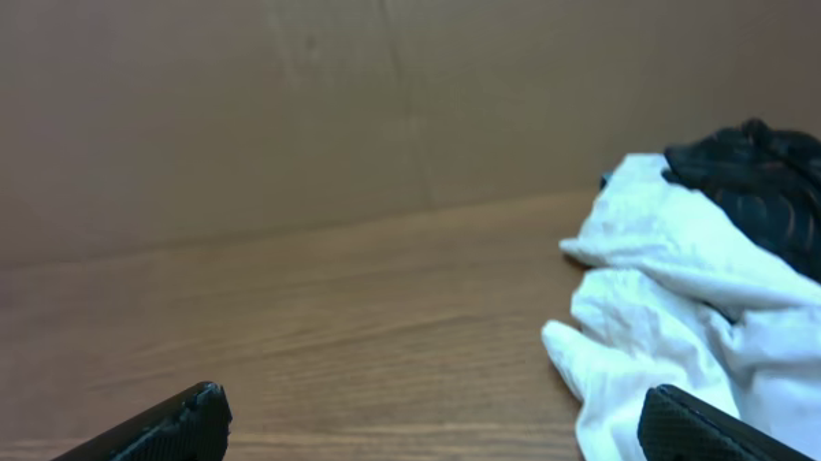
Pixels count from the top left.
Q: Are my fingertips within 14 cm of the white garment at <780, 367>? Answer yes or no.
A: no
Q: What's the approach-axis offset to the black fabric at <788, 183> from the fingertips?
A: 30.2 cm
Q: Do we move right or left to line up with the black fabric at <788, 183>?
A: right
